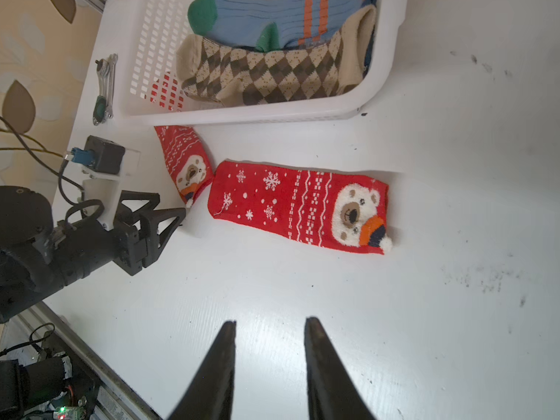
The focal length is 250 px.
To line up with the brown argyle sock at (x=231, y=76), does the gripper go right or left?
left
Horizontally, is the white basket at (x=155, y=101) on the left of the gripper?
yes
